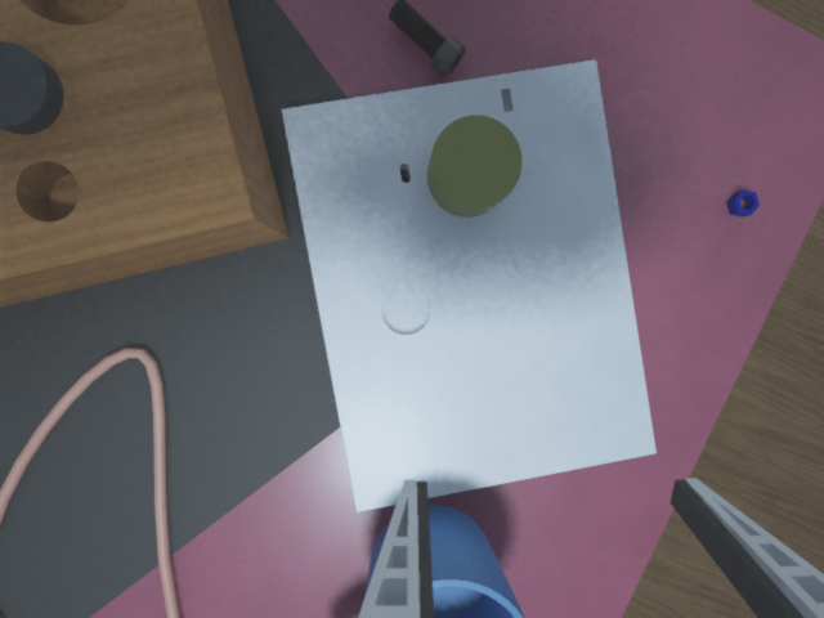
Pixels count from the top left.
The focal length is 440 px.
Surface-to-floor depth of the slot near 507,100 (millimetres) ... 6 millimetres
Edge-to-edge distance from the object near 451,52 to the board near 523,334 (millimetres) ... 5 millimetres
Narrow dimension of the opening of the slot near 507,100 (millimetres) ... 5 millimetres
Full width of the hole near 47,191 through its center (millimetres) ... 24 millimetres
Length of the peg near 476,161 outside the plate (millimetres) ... 26 millimetres
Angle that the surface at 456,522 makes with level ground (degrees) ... 87 deg
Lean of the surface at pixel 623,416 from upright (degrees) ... 90 deg
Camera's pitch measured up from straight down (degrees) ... 3 deg
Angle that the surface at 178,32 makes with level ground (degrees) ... 0 deg
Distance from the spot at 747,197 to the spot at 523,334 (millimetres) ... 149 millimetres
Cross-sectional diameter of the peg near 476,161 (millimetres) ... 43 millimetres
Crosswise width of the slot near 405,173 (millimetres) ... 5 millimetres
